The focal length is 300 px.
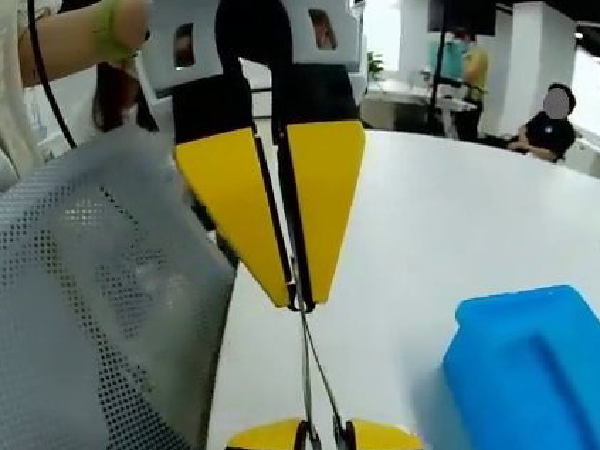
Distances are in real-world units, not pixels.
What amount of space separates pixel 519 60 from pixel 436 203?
380.7 centimetres

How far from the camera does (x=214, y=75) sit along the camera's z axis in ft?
0.26

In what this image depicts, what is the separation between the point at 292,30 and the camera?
82mm

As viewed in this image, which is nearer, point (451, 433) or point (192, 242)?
point (451, 433)

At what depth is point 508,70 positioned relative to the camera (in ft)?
9.87

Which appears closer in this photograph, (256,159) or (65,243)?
(256,159)

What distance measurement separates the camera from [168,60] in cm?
7.7

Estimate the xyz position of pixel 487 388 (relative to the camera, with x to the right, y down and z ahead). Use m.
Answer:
(0.096, 0.081, 0.115)

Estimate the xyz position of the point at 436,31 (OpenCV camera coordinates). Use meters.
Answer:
(0.797, -1.256, 1.455)

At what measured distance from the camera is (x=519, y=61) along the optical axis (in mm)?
2495

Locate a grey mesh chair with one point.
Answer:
(51, 337)

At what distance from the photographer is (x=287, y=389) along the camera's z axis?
0.16 metres

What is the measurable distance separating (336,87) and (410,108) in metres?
2.62

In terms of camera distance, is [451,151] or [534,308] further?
[451,151]

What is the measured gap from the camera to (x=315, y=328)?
201mm

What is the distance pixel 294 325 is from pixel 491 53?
4.58m

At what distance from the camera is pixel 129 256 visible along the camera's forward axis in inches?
7.14

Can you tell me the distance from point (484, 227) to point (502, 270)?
0.09 metres
